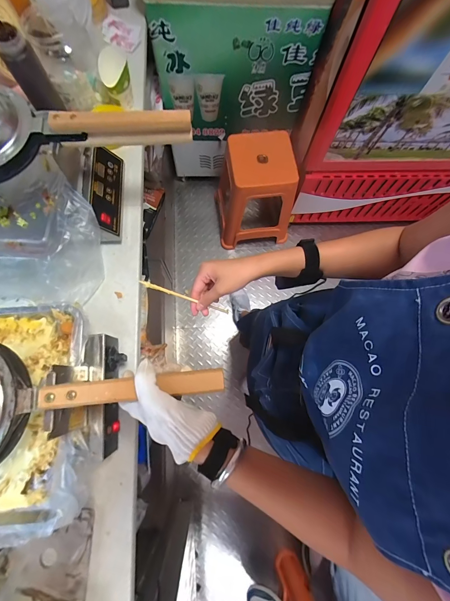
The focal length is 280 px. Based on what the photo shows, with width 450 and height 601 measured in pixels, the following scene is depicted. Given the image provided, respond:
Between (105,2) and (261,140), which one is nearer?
(105,2)

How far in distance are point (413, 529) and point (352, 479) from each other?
5.2cm

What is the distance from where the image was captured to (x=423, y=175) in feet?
3.852

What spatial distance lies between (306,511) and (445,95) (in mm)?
1174

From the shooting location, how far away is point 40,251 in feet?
1.772

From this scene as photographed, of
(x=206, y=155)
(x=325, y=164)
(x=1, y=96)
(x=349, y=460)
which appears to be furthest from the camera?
(x=206, y=155)

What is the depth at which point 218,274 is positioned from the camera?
417 millimetres

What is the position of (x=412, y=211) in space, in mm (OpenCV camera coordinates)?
(971, -462, 1423)

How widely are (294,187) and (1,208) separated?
1001 millimetres

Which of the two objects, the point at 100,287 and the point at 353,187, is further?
the point at 353,187

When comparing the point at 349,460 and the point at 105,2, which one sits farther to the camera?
the point at 105,2

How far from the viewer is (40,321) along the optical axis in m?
0.508

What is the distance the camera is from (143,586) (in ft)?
1.957

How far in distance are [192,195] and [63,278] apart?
1210mm

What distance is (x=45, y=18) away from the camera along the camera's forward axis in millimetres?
675

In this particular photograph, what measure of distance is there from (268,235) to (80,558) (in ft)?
4.430

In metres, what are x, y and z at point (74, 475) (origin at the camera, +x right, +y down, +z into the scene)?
(-0.228, 0.266, 0.421)

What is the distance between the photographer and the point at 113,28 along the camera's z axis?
0.859m

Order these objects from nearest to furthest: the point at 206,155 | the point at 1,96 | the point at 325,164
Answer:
the point at 1,96, the point at 325,164, the point at 206,155

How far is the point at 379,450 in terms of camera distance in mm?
222

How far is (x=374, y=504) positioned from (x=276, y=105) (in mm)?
1368

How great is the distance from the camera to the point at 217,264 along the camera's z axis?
420 mm

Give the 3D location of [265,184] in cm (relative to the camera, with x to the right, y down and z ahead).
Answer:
(16.5, -47.6, 112.6)
